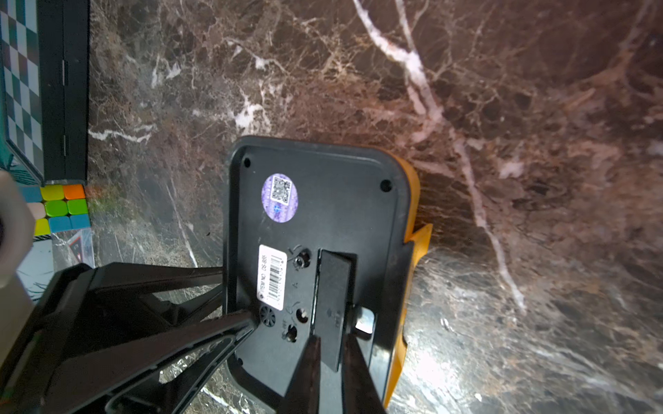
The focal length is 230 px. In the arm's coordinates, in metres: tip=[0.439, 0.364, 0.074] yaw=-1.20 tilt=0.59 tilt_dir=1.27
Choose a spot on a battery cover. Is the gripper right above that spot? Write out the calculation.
Battery cover: at (335, 287)
Where the gripper would land: (343, 327)
Error right in the picture ≈ -0.005 m
Error up in the picture ≈ 0.017 m
Picture right, in the arm's axes = (cos(yaw), sin(yaw)) = (cos(-1.20), sin(-1.20)) = (0.362, -0.932)
Picture up, in the arm's axes = (-sin(yaw), cos(yaw)) = (0.932, 0.362)
Move = error right × picture right + error up × picture up = -0.005 × (0.362, -0.932) + 0.017 × (0.932, 0.362) = (0.014, 0.011) m
Goal = tip + move = (0.439, 0.364) + (0.014, 0.011) = (0.453, 0.375) m
Distance to move = √(0.014² + 0.011²) = 0.018 m
Lined up (within 0.02 m)? 0.018 < 0.02, so yes
